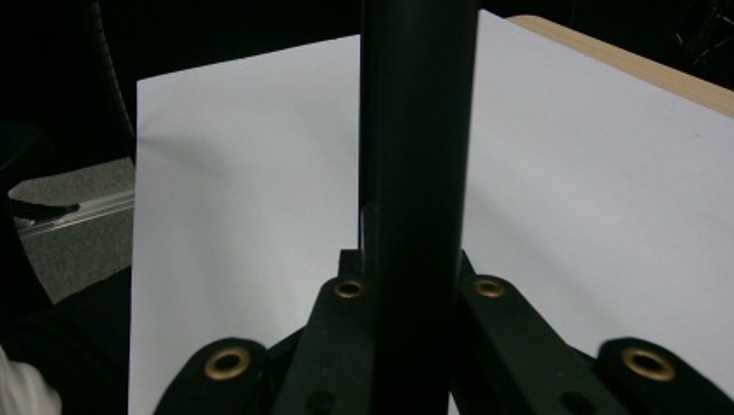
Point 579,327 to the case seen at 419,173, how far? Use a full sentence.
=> The distance of point 579,327 from the case seen at 419,173 is about 7.6 inches.
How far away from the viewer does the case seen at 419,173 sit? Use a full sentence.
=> The z-distance from the camera to the case seen at 419,173 is 2.2 inches.
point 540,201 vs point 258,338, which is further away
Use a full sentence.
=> Seen from the camera, of point 540,201 and point 258,338 the further one is point 540,201.
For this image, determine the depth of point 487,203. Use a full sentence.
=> The distance between the lens and point 487,203 is 10.7 inches.
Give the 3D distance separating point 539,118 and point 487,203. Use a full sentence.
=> The straight-line distance between point 539,118 and point 487,203 is 5.2 inches.
